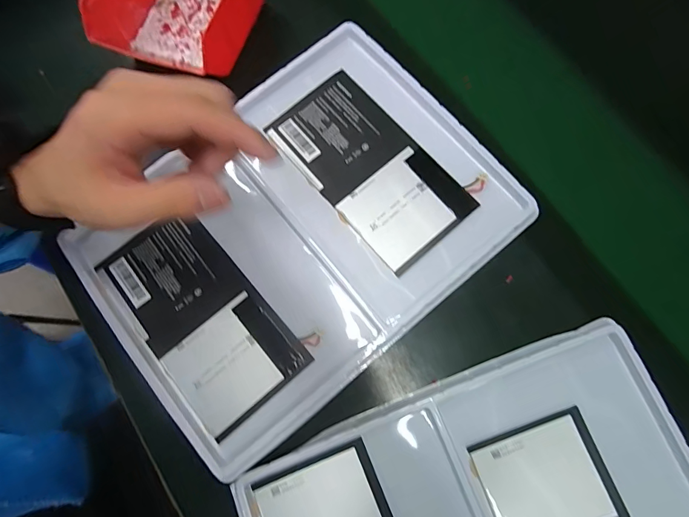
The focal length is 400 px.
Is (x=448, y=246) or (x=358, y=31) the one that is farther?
(x=358, y=31)

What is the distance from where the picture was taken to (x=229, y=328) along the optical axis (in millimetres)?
313

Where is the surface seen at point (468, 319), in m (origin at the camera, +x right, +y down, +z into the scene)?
(0.103, 0.051, 0.334)

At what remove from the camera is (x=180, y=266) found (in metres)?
0.327

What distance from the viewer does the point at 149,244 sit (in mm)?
330

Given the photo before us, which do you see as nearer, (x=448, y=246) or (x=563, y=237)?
(x=448, y=246)

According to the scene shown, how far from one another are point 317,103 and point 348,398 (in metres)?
0.253

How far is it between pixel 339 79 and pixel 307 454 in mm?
315

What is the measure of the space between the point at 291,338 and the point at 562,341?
0.213 meters

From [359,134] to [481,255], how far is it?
145 mm

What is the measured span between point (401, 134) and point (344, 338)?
0.583 ft

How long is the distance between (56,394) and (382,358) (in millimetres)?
250

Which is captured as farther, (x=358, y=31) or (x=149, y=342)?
(x=358, y=31)

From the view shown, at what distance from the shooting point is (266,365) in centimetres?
30.6

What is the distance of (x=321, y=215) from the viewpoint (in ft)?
1.087

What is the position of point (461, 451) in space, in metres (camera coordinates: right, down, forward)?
(0.089, 0.148, 0.306)

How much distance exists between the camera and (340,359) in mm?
306

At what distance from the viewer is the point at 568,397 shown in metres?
0.311

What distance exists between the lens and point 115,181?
0.656 ft

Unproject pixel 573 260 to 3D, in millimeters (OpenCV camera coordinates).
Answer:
(205, 2, 360)

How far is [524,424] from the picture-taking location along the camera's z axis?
0.307 meters
